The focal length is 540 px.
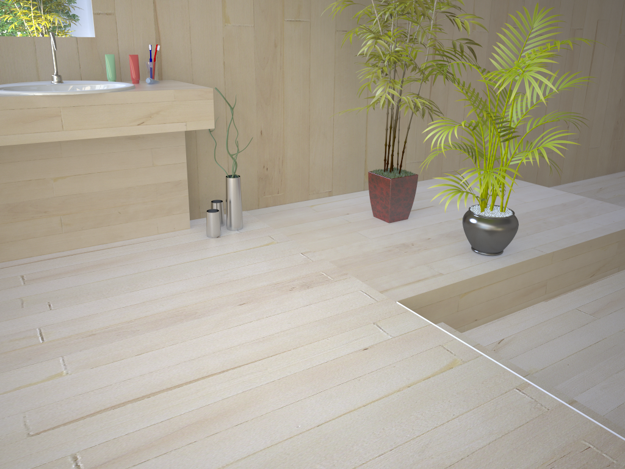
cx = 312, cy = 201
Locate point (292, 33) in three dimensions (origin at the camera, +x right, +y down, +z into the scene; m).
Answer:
(-0.11, -0.96, 3.10)

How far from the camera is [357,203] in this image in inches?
134

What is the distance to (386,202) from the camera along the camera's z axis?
9.82ft

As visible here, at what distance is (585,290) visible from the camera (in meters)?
2.84

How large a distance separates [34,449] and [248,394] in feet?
1.82

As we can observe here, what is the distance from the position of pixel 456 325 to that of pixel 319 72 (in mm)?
1693

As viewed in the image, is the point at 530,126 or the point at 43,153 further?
the point at 530,126

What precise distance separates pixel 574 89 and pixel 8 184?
438 centimetres

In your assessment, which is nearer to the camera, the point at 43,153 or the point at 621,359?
the point at 621,359

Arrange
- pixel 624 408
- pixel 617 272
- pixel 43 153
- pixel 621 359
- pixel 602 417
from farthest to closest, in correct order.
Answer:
pixel 617 272
pixel 43 153
pixel 621 359
pixel 624 408
pixel 602 417

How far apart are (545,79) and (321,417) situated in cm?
142

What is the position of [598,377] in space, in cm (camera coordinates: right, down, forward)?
(112, 68, 211)

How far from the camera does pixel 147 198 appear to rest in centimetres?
274

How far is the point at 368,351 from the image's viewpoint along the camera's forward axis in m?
1.79

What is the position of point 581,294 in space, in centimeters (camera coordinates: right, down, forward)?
(139, 48, 279)

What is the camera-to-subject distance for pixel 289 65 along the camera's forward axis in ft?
10.3

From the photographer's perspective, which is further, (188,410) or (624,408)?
(624,408)

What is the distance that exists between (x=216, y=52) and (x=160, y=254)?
3.66 ft

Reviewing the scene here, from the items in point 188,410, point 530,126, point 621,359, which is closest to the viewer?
point 188,410

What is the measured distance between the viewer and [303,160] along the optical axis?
3.35 meters

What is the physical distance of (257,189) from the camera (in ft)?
10.6

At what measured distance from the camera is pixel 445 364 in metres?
1.72

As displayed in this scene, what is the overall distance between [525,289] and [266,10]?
1991 mm
